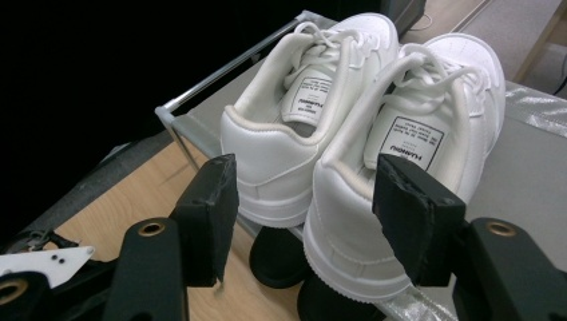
At what distance from the camera does the surface at (494,123) appear?
A) 11.5cm
B) 22.2cm
B)
What is the distance between the camera and the surface at (187,207)?
A) 3.3cm
B) 7.0cm
B)
Does the surface at (317,175) appear closer to the camera than the surface at (421,149) in this picture?
A) No
B) Yes
B)
Which sits in front relative to the camera, the surface at (403,218) or the surface at (320,72)?
A) the surface at (320,72)
B) the surface at (403,218)
B)
Find the depth of the surface at (232,94).
A) 14.7cm
B) 35.9cm
C) 22.9cm
B)
How far apart are the surface at (421,149) and the surface at (232,94) in real space, point to point?
A) 23.6cm
B) 47.3cm
A)
Straight-line distance, the surface at (403,218) to the surface at (494,123)?
A) 32.3cm
B) 19.5cm
B)
The surface at (320,72) is how far from the surface at (187,207)?
A) 10.7cm
B) 21.3cm
C) 5.4cm
D) 42.4cm
B)
